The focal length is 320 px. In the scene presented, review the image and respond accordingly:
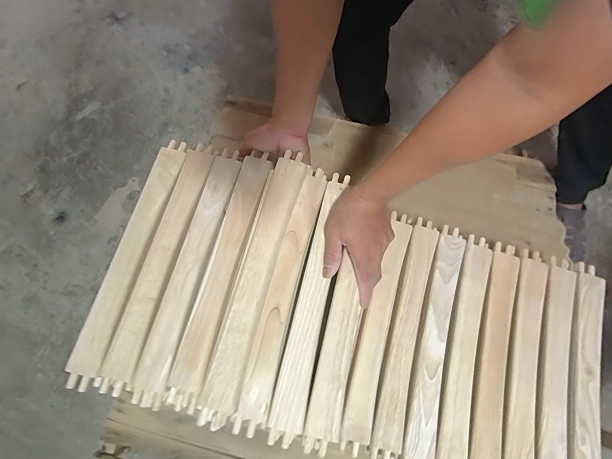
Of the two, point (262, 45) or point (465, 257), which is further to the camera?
point (262, 45)

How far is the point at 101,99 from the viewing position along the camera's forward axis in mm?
1024

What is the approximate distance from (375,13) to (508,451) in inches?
28.55

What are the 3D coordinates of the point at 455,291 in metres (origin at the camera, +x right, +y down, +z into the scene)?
(0.262, 0.108, 0.561)

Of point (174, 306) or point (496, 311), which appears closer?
point (174, 306)

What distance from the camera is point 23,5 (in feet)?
3.829

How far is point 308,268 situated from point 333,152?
447 mm

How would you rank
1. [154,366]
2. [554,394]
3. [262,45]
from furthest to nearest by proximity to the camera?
[262,45] → [554,394] → [154,366]

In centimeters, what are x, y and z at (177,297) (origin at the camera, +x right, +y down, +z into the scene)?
(-19.1, 10.1, 47.8)

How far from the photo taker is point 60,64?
3.505 feet

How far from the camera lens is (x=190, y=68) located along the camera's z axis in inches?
41.53

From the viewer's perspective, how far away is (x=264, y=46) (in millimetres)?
1055

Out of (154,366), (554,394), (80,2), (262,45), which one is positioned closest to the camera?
(154,366)

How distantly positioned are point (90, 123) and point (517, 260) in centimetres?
120.5

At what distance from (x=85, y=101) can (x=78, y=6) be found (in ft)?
1.459

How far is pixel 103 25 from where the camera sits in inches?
44.79

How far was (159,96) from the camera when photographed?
102.9 cm

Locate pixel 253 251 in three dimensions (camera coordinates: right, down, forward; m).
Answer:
(-0.077, 0.032, 0.471)

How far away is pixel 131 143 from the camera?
0.978 meters

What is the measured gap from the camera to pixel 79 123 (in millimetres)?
1002

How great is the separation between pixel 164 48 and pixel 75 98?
12.94 inches

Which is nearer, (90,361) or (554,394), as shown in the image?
(90,361)

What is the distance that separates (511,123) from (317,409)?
40.1 centimetres
